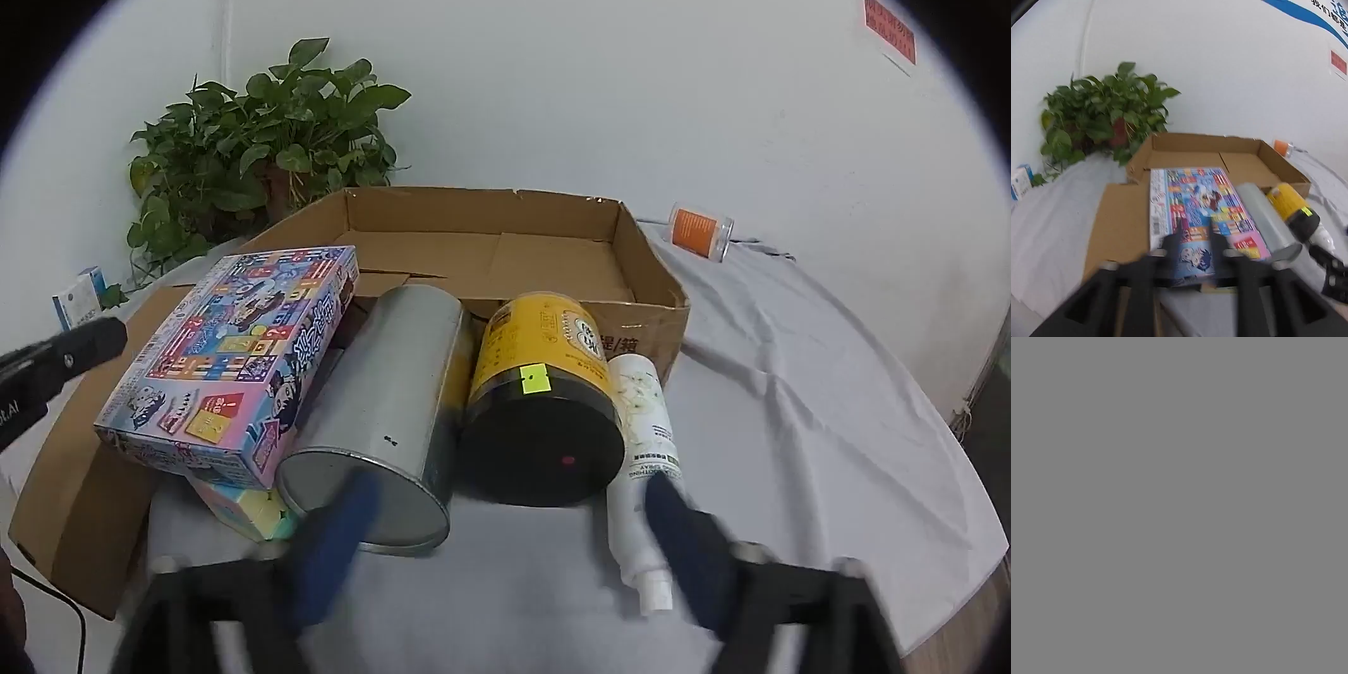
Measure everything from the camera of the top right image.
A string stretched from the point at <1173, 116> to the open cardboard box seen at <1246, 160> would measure 416 millimetres.
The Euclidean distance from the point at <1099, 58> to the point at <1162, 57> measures 339 millimetres.
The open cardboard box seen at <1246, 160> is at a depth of 586 millimetres.
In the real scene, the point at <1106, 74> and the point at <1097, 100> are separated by 340 millimetres, point to point.
